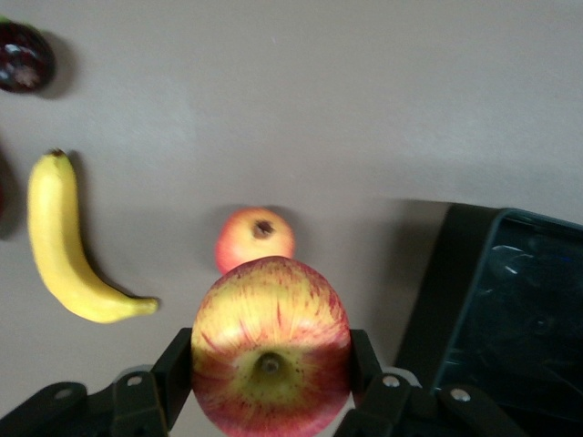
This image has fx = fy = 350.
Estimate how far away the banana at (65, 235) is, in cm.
35.0
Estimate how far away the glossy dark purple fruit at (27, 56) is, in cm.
29.3
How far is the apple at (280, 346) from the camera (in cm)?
13.6
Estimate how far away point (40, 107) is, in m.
0.354
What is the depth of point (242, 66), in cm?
34.8
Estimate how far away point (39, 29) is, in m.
0.340
